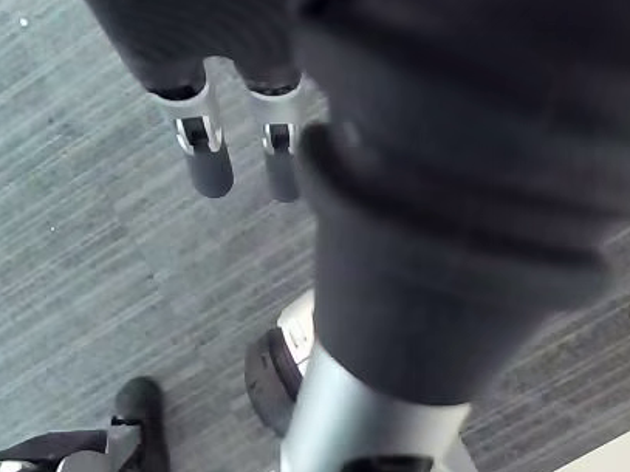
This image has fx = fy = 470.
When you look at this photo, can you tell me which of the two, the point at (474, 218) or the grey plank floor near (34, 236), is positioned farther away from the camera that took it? grey plank floor near (34, 236)
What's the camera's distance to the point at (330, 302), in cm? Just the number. 6.6
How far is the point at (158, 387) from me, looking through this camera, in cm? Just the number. 60.2
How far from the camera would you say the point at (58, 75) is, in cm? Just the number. 61.4
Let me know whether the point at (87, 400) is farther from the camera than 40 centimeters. yep
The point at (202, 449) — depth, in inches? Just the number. 23.4
